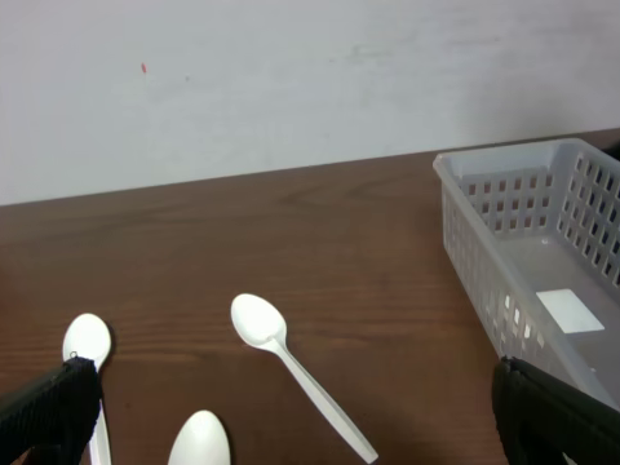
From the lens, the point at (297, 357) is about 31.0 centimeters away.
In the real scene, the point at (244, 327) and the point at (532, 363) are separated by 20.1 centimeters, point to point.
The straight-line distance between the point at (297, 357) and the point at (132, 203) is 37.0 centimeters.
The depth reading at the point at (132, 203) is 56.4 centimeters.
